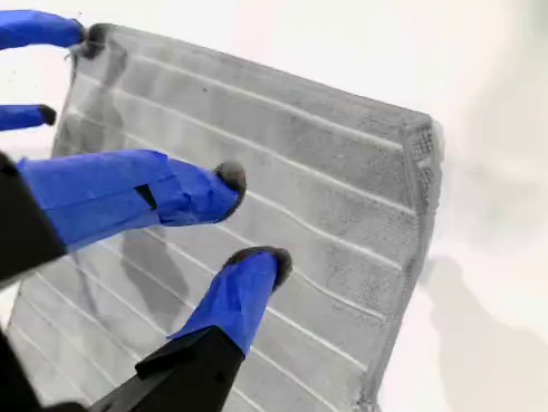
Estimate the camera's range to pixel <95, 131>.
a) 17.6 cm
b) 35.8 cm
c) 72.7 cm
b
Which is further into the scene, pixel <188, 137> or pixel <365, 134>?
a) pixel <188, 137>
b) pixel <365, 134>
a
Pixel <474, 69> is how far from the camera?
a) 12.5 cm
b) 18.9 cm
b
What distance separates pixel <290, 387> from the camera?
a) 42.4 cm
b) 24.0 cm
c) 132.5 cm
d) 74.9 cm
b
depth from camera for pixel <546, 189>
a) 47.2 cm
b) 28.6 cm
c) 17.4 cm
c
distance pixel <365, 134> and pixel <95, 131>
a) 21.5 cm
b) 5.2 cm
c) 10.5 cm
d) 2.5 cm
a
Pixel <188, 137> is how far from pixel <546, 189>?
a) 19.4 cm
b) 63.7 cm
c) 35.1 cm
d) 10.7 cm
a
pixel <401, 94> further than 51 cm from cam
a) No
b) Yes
a
